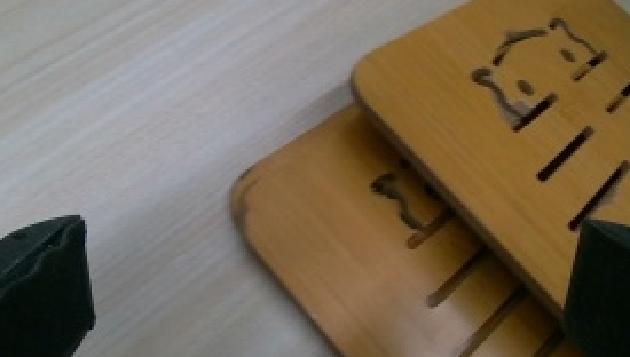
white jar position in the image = Not in view
top board in frame = Yes
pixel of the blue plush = No blue plush visible
